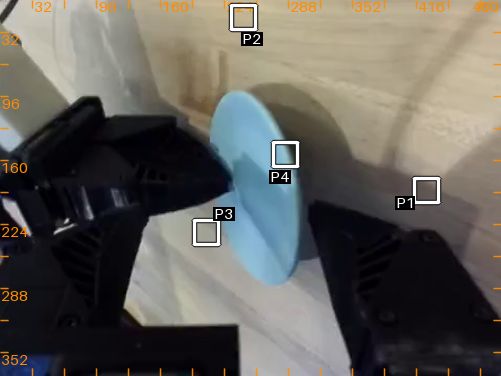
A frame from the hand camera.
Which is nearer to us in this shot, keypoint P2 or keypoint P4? keypoint P4
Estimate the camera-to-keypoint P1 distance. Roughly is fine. about 0.18m
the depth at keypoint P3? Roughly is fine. about 0.31m
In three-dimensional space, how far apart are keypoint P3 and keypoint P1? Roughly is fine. about 0.17m
